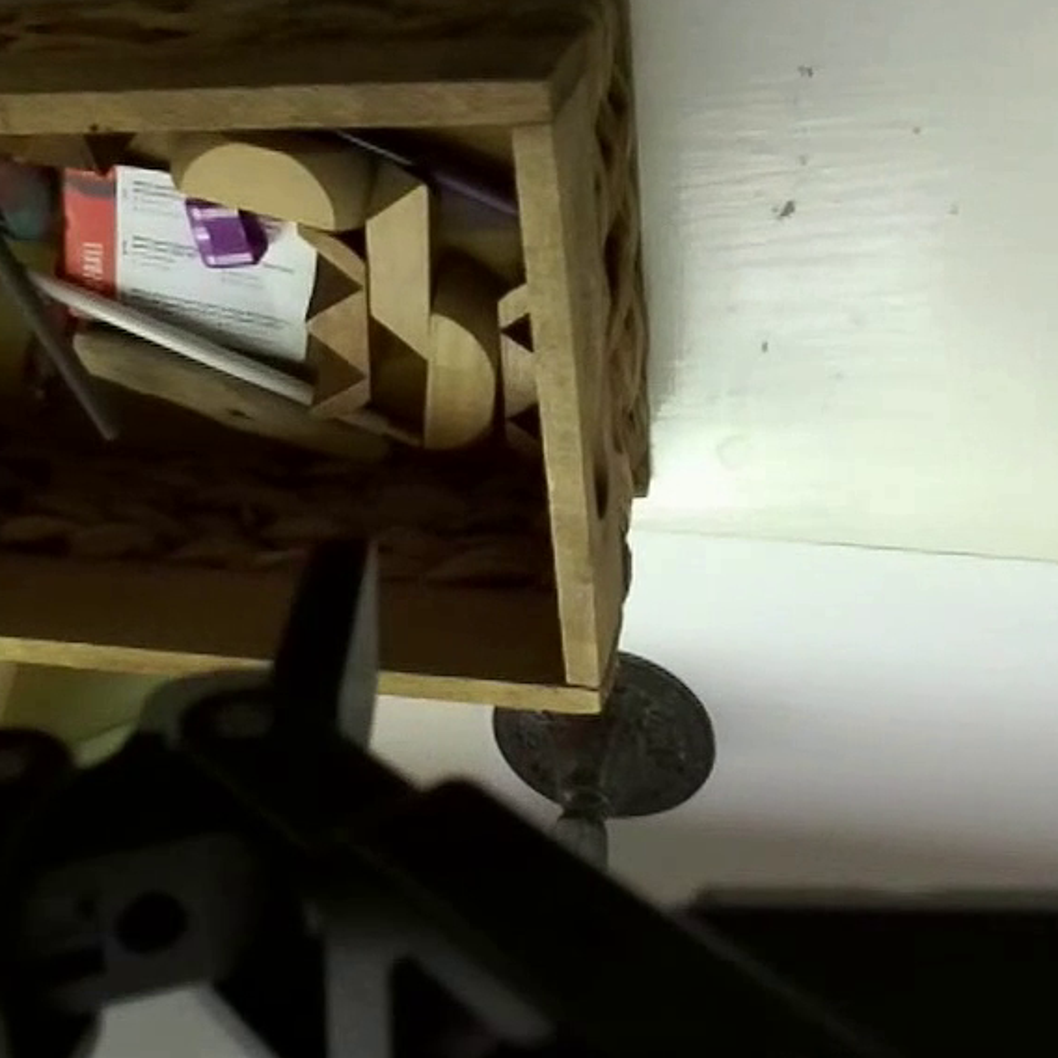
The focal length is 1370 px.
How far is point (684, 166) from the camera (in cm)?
44.1
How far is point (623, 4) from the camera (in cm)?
41.2
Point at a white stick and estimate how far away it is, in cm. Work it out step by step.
Pixel: (99, 306)
Endpoints: (30, 278), (312, 396)
Span in pixels = sqrt((312 - 30)**2 + (396 - 278)**2) = 306 px
Actual span ~ 10.8 cm
Depth = focal length * actual span / span in pixels = 1370 * 10.8 / 306 = 48.4 cm
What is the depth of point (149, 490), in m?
0.515
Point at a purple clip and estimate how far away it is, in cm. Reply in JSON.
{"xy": [231, 241], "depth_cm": 46.1}
